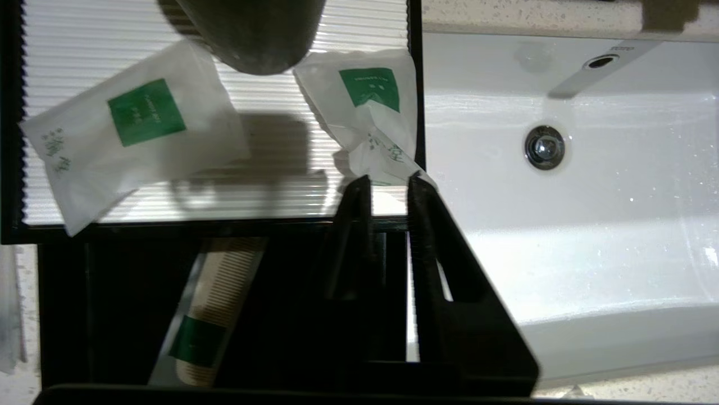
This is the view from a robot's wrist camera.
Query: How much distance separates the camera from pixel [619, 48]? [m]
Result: 0.346 metres
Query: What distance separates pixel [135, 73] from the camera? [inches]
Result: 7.1 inches
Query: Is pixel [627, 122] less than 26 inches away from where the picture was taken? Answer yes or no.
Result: yes
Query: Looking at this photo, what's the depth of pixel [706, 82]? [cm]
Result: 43.5 centimetres
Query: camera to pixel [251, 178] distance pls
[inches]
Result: 7.7 inches
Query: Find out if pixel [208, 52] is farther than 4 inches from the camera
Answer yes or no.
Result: yes
